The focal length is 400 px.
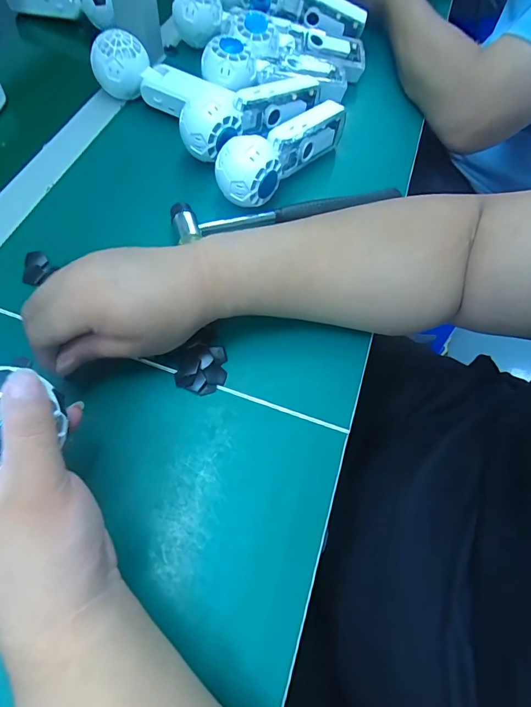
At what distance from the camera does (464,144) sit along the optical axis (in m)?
0.483

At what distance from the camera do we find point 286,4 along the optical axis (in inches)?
20.89

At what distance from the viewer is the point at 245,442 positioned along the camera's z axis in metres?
0.306

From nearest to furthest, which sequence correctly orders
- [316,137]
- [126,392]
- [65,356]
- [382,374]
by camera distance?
1. [65,356]
2. [126,392]
3. [316,137]
4. [382,374]

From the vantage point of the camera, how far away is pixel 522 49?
1.298 ft

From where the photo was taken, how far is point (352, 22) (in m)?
0.531

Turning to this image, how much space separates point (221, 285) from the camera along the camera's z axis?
0.286 metres

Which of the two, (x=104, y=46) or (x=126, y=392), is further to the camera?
(x=104, y=46)

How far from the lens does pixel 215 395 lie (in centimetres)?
31.9

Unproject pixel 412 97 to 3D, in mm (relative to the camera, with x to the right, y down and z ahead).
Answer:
(189, -328, 507)

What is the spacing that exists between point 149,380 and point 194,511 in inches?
4.15

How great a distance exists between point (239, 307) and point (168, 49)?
1.478 feet

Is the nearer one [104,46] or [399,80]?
[104,46]

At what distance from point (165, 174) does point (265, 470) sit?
46.2 centimetres

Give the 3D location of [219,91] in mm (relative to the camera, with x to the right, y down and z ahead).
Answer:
(-52, -293, 443)

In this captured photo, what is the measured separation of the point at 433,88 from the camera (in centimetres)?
46.0

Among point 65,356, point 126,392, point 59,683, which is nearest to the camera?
point 59,683

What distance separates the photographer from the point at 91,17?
51.9cm

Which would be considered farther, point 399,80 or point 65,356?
point 399,80

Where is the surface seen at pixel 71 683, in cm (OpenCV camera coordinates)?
(-8.2, 14.0, 16.7)

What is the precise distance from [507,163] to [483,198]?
1.370 ft

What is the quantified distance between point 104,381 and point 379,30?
1.964ft

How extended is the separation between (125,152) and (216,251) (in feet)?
1.199
